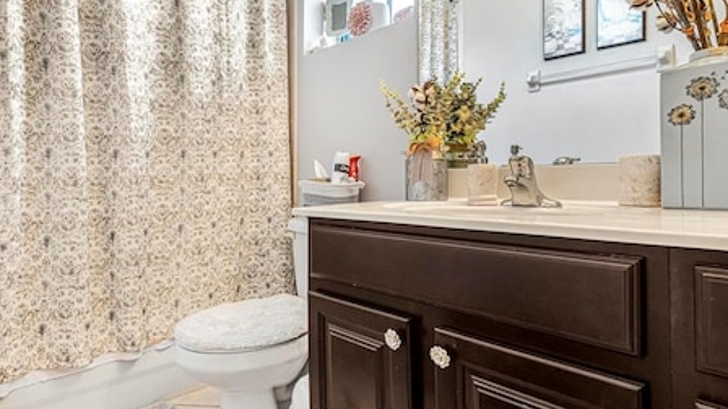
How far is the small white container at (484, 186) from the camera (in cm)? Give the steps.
Edges: (482, 163), (482, 205)
True span ≈ 11.9 cm
Span in the image = 205 − 163 = 42 px
Focal length ≈ 460 px
Distance = focal length × true span ÷ span in the image = 460 × 11.9 ÷ 42 = 130.3 cm
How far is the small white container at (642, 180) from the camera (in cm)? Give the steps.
Edges: (640, 154), (640, 207)
True span ≈ 12.0 cm
Span in the image = 207 − 154 = 53 px
Distance = focal length × true span ÷ span in the image = 460 × 12.0 ÷ 53 = 104.2 cm
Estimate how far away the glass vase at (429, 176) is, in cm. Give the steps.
Edges: (426, 151), (426, 201)
True span ≈ 16.0 cm
Span in the image = 201 − 151 = 50 px
Distance = focal length × true span ÷ span in the image = 460 × 16.0 ÷ 50 = 147.2 cm
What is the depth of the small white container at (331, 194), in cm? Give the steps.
Edges: (299, 193), (361, 193)
True span ≈ 25.7 cm
Span in the image = 361 − 299 = 62 px
Distance = focal length × true span ÷ span in the image = 460 × 25.7 ÷ 62 = 190.7 cm
